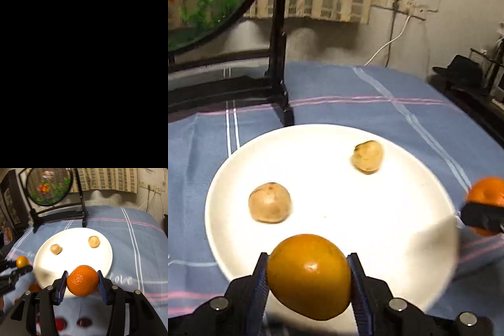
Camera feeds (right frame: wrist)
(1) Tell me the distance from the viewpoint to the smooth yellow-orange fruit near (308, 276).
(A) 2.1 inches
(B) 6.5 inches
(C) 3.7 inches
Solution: C
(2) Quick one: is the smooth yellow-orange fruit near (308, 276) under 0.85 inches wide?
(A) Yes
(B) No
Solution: B
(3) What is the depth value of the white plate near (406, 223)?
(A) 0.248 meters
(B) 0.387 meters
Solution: A
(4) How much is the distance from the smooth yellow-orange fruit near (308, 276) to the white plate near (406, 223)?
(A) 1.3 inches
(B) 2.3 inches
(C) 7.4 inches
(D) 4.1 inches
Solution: C
